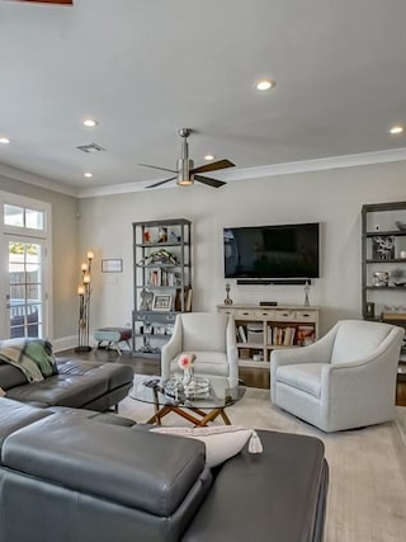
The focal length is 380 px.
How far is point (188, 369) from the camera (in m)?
3.142
